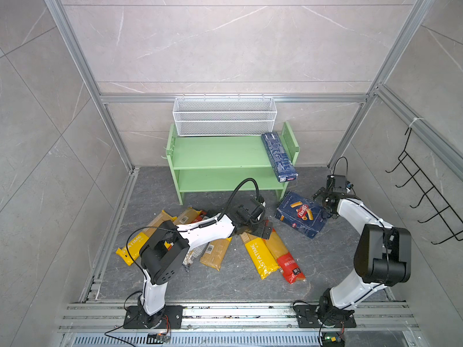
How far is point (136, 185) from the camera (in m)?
1.151
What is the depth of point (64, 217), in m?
0.759
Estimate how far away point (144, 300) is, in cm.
60.6
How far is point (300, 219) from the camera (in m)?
0.942
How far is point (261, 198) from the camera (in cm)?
80.6
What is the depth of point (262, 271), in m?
0.840
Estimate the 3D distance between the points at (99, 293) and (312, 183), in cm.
111.5
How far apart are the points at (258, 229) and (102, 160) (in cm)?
79.0
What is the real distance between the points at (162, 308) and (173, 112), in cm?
70.9
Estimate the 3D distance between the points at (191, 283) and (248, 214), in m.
0.383
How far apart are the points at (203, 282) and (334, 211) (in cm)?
55.0
